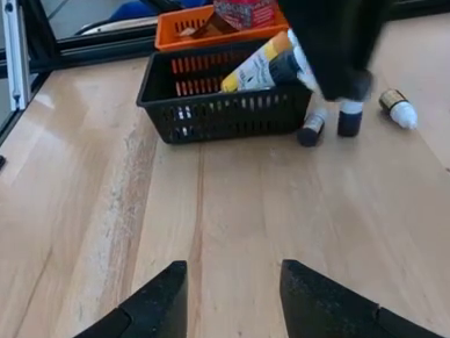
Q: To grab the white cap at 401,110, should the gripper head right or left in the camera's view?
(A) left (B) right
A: B
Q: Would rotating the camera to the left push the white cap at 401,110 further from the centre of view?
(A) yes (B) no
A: A
